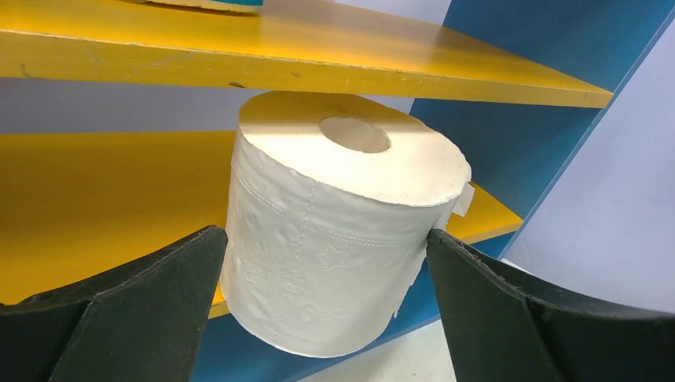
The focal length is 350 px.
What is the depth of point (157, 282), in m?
0.10
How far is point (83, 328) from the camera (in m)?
0.07
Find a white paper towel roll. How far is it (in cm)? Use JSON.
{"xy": [338, 207], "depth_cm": 12.1}
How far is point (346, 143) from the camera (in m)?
0.18
